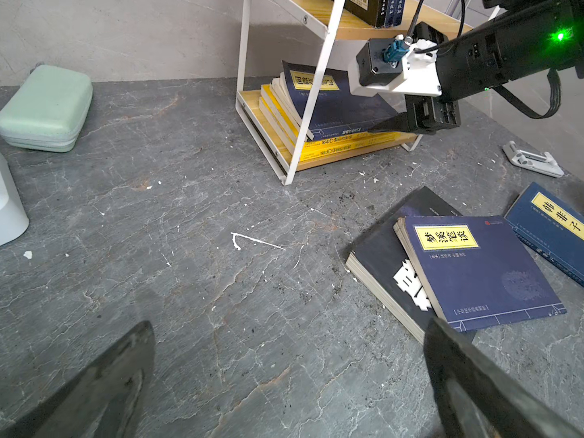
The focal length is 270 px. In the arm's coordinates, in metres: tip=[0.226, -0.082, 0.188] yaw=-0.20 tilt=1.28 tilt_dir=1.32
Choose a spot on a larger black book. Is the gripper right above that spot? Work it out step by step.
Larger black book: at (378, 260)
Spot straight below the gripper: (252, 426)
Offset right in the picture ≈ 0.137 m
Offset up in the picture ≈ 0.144 m
Picture right, in the arm's axes = (cos(yaw), sin(yaw)) = (cos(-0.20), sin(-0.20)) = (0.980, -0.199)
Picture up, in the arm's axes = (-sin(yaw), cos(yaw)) = (0.199, 0.980)
Move = offset right × picture right + offset up × picture up = 0.137 × (0.980, -0.199) + 0.144 × (0.199, 0.980) = (0.163, 0.114) m
Target = tip + move = (0.226, -0.082) + (0.163, 0.114) = (0.389, 0.032) m
Distance to move = √(0.163² + 0.114²) = 0.199 m
Lined up (within 0.02 m)? 0.199 ≥ 0.02, so no
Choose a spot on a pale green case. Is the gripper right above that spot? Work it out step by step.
Pale green case: at (42, 118)
Spot straight below the gripper: (252, 426)
Offset right in the picture ≈ -0.291 m
Offset up in the picture ≈ 0.272 m
Picture right, in the arm's axes = (cos(yaw), sin(yaw)) = (cos(-0.20), sin(-0.20)) = (0.980, -0.199)
Picture up, in the arm's axes = (-sin(yaw), cos(yaw)) = (0.199, 0.980)
Move = offset right × picture right + offset up × picture up = -0.291 × (0.980, -0.199) + 0.272 × (0.199, 0.980) = (-0.231, 0.324) m
Target = tip + move = (0.226, -0.082) + (-0.231, 0.324) = (-0.005, 0.242) m
Distance to move = √((-0.231)² + 0.324²) = 0.398 m
Lined up (within 0.02 m)? 0.398 ≥ 0.02, so no
